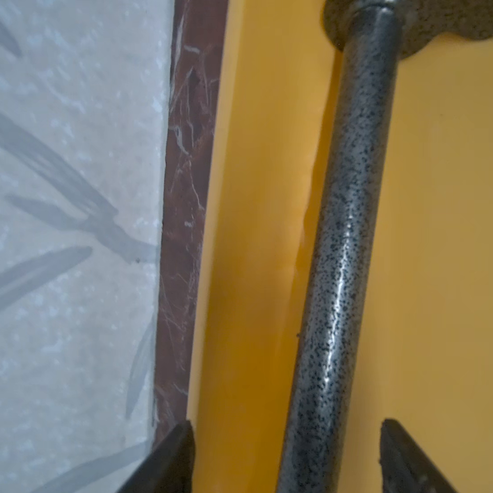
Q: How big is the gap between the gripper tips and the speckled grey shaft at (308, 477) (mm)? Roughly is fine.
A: 18 mm
